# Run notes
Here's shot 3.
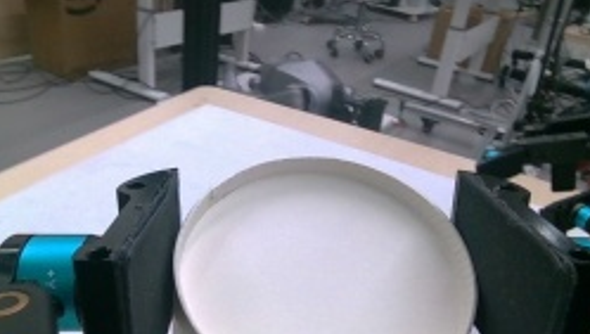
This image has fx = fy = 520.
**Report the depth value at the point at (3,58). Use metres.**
2.66 metres

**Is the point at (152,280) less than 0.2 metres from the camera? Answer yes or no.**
yes

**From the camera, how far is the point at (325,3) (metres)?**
4.49 metres

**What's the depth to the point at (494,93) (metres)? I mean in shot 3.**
3.09 metres

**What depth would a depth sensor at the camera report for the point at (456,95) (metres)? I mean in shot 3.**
2.93 metres

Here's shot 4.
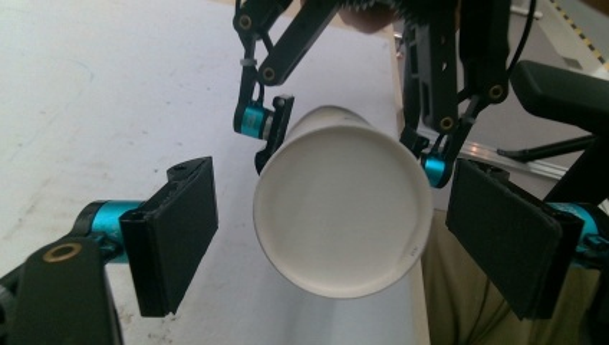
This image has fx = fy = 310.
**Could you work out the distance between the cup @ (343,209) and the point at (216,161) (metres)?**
0.18 metres

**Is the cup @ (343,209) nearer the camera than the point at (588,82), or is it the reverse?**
the cup @ (343,209)

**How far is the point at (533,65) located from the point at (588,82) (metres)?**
0.05 metres

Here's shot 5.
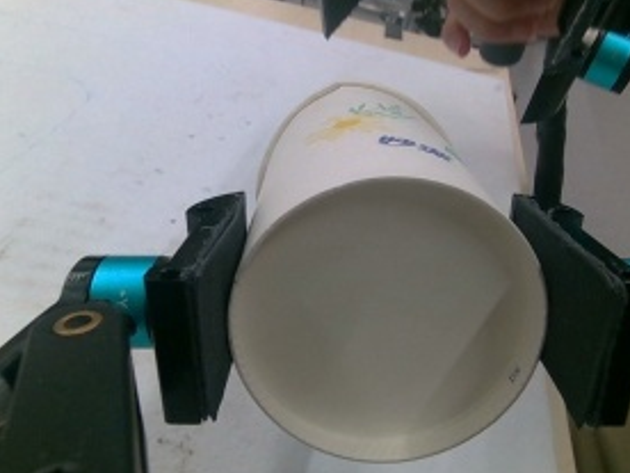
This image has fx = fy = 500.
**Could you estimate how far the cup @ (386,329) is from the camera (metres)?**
0.08 metres

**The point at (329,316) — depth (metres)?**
0.08 metres

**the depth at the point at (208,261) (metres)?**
0.08 metres

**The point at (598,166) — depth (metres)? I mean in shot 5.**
1.54 metres

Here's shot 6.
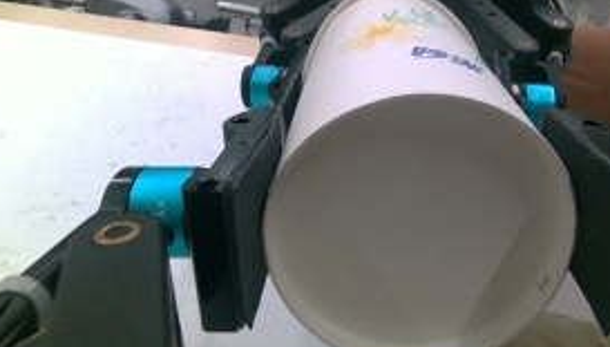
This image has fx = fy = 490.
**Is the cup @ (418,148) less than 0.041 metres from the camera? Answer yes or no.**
no

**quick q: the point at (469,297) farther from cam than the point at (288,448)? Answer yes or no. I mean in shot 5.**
no

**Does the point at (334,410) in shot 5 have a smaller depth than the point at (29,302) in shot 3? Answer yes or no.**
no

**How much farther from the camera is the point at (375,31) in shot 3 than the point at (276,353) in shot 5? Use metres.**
3.97 metres

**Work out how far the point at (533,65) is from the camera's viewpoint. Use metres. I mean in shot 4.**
0.32 metres

